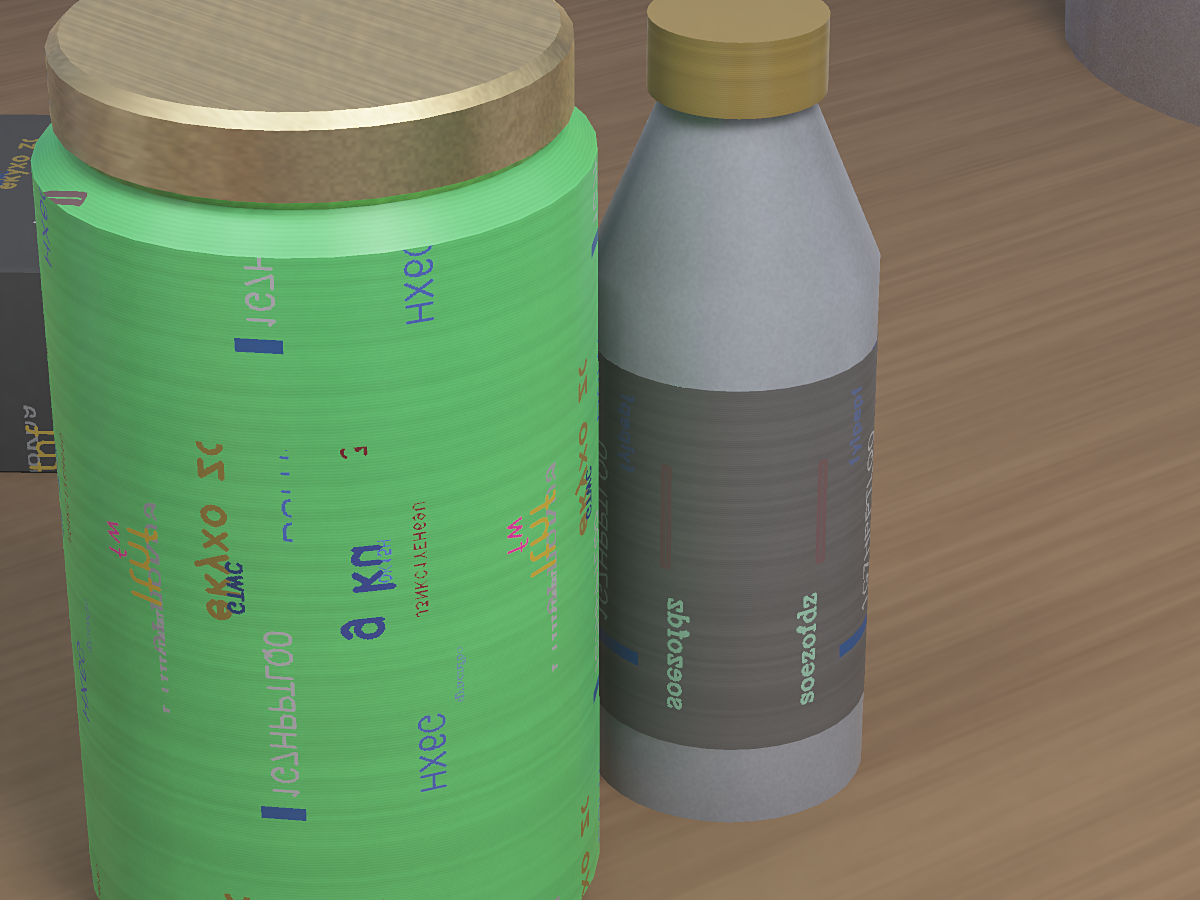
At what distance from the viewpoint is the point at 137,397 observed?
49.1cm

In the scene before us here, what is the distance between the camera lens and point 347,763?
510 mm

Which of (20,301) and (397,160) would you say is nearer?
(397,160)

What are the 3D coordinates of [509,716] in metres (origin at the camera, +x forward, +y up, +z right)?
(0.520, -0.042, -0.014)

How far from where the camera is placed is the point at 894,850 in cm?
57.8

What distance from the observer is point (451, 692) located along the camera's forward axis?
51.0 cm

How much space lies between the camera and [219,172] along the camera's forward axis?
0.471m

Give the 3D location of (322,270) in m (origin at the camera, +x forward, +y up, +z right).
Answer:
(0.473, 0.026, -0.039)

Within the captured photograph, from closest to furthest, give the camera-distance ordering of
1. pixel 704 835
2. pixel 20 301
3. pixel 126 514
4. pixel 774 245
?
pixel 126 514 < pixel 774 245 < pixel 704 835 < pixel 20 301

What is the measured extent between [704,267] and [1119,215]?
31.2 centimetres

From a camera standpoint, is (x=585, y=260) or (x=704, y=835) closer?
(x=585, y=260)

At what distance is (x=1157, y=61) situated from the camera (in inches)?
35.06

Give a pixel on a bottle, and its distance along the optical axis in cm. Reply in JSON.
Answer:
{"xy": [734, 426], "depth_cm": 55.0}

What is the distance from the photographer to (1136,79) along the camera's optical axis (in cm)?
90.0

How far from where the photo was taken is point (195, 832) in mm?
522

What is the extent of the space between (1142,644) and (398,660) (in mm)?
192

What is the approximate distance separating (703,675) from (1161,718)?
0.097 m

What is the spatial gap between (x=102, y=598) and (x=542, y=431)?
0.242 feet
